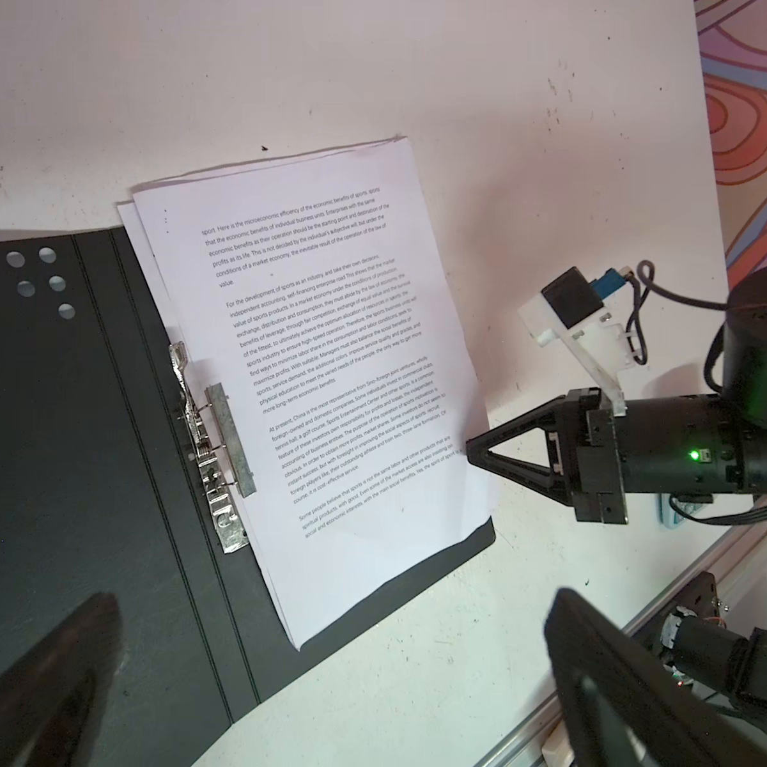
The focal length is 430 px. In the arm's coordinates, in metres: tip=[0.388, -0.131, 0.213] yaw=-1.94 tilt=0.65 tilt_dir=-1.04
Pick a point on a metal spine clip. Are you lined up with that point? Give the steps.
Metal spine clip: pixel (231, 531)
Spot straight below the gripper: (186, 472)
Error right in the image ≈ 0.030 m
Error up in the image ≈ -0.039 m
Image right, in the arm's axes = (cos(yaw), sin(yaw)) = (cos(-1.94), sin(-1.94)) = (-0.361, -0.933)
Image up, in the arm's axes = (-sin(yaw), cos(yaw)) = (0.933, -0.361)
Move = error right * image right + error up * image up = 0.030 * (-0.361, -0.933) + (-0.039) * (0.933, -0.361) = (-0.047, -0.014) m
Target = tip + move = (0.388, -0.131) + (-0.047, -0.014) = (0.341, -0.145) m
Length of the move = sqrt((-0.047)^2 + (-0.014)^2) = 0.049 m
Lined up (within 0.02 m)? 0.049 >= 0.02, so no
